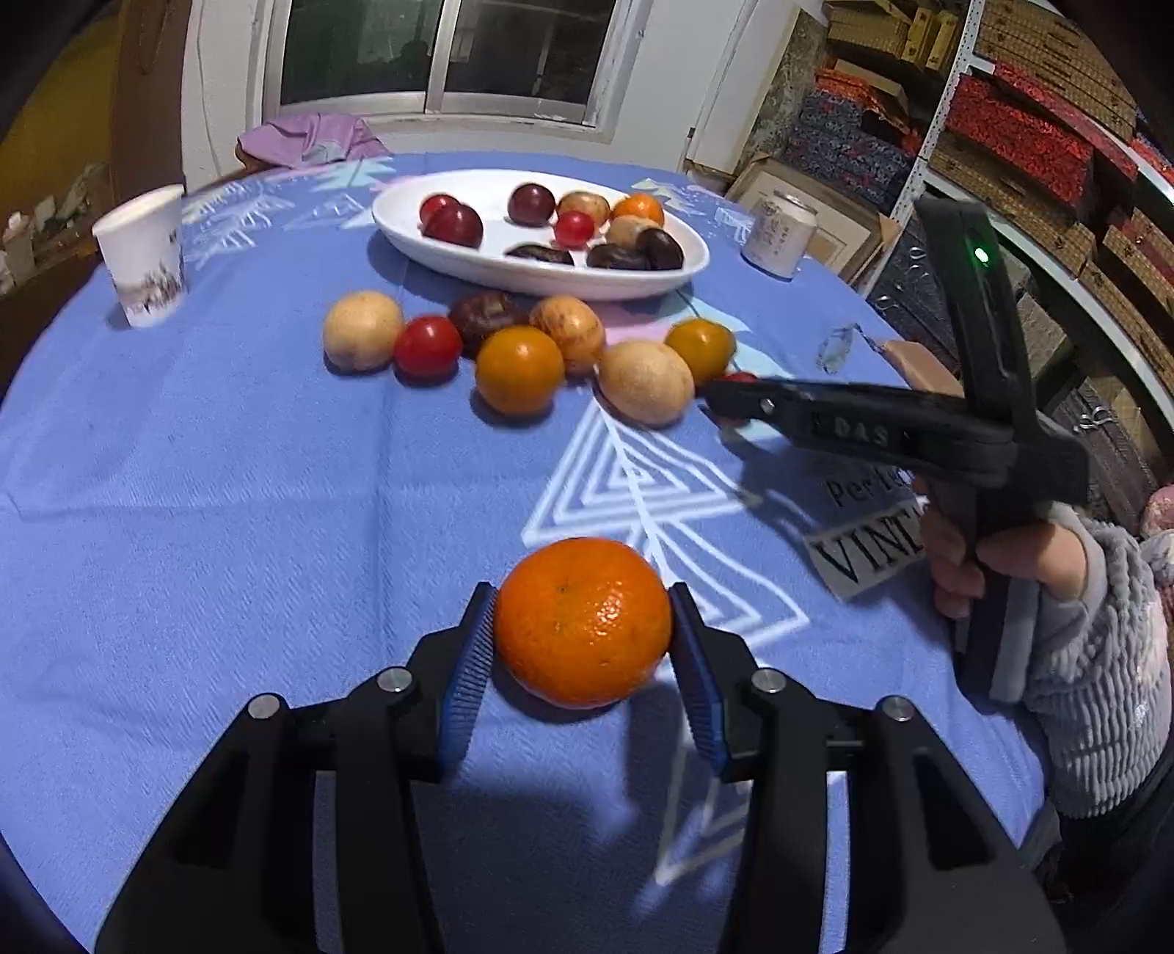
Reading the photo as a north-up map, which of the orange near x=580, y=617 or the dark chestnut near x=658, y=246 would you reach first when walking in from its northern edge?
the dark chestnut

Mirror the photo across its vertical centre line. From the dark chestnut, which way is the red tomato near x=430, y=346 now, right or left?
right

In the picture, if the dark chestnut slid a little to the right, would the sideways gap between the dark chestnut and the red tomato near x=430, y=346 widen?
yes

If the two objects were actually the same size, which would look smaller in the image, the dark chestnut or the orange near x=580, y=617?
the dark chestnut

